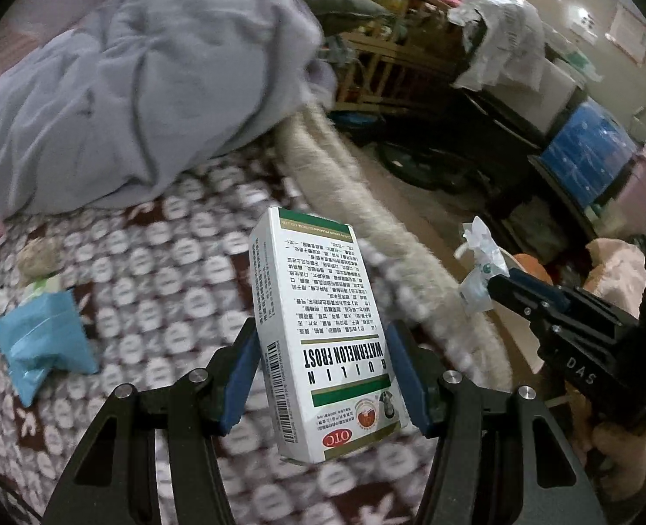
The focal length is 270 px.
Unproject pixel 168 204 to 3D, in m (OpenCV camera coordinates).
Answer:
(-0.161, -0.060, 0.242)

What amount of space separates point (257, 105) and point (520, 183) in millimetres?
1066

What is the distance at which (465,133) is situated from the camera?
115.8 cm

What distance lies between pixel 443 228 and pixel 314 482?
1.046 metres

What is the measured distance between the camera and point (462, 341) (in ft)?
0.616

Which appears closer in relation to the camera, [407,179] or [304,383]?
[304,383]

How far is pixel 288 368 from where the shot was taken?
3.27 inches

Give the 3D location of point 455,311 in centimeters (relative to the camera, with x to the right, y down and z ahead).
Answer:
(11.0, 4.0, 20.2)

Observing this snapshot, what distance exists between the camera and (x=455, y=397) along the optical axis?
64 mm

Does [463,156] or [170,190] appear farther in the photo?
[463,156]

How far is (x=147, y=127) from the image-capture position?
192mm

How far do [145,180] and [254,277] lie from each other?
8.75 inches

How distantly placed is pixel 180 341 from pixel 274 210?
145 mm

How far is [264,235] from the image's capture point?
10.7cm

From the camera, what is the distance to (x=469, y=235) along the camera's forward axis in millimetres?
170

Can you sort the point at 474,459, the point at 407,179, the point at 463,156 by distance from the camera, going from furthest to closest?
the point at 463,156
the point at 407,179
the point at 474,459

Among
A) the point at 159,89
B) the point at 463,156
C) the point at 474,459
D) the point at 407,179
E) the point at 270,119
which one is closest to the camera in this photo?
the point at 474,459

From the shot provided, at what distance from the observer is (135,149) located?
205 millimetres

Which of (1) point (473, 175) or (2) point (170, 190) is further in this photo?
(1) point (473, 175)

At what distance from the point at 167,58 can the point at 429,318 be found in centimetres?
31.8

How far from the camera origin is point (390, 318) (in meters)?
0.213

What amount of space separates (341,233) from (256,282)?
0.151ft

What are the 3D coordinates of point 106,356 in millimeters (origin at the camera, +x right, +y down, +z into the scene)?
(-185, 80, 164)
